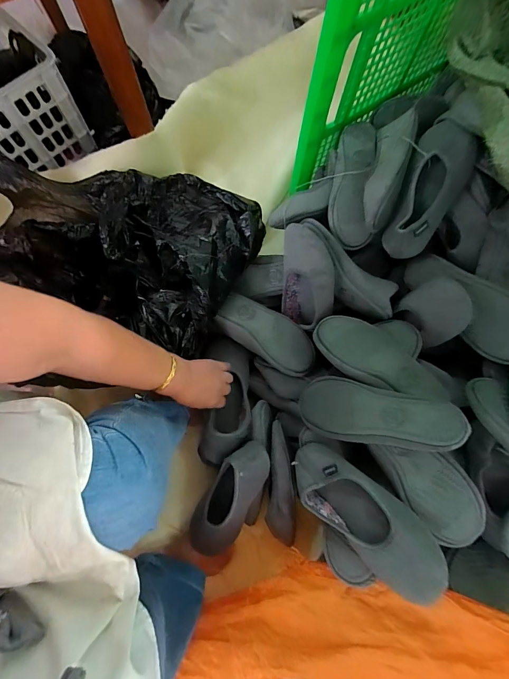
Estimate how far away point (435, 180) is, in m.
0.50
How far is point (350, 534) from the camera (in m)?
0.43
